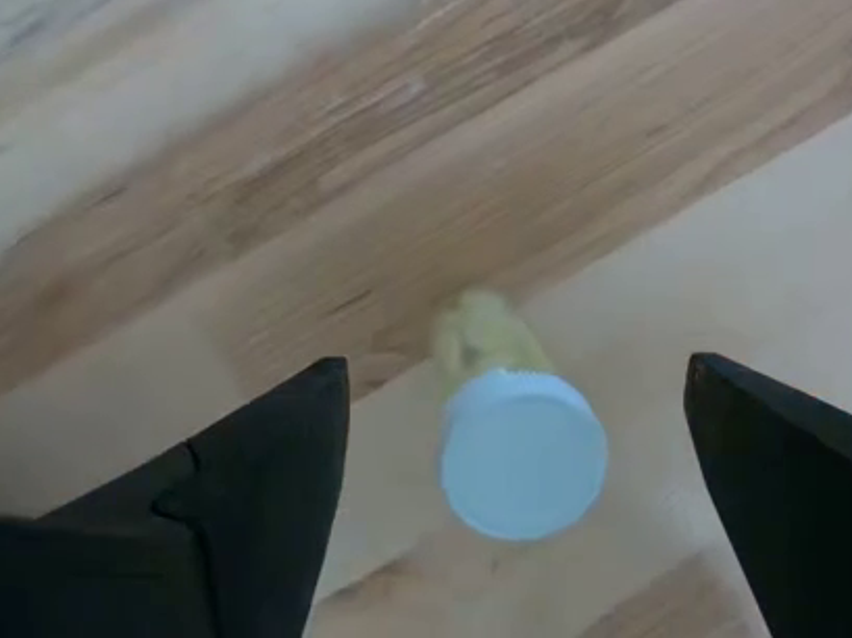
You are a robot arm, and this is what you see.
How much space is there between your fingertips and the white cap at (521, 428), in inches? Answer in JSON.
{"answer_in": 0.3}
